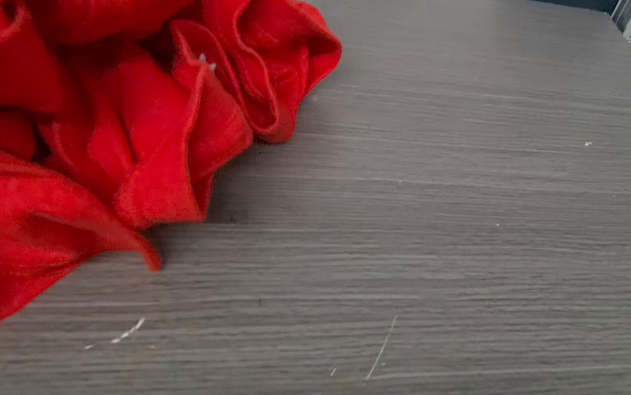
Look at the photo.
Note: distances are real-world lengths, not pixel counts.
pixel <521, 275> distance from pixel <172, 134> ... 6.1 inches.
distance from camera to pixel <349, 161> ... 9.2 inches.
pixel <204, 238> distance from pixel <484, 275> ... 4.9 inches.
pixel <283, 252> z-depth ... 7.7 inches.
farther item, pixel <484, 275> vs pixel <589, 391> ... Pixel <484, 275>.
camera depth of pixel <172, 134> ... 6.5 inches.
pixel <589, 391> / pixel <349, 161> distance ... 6.0 inches.
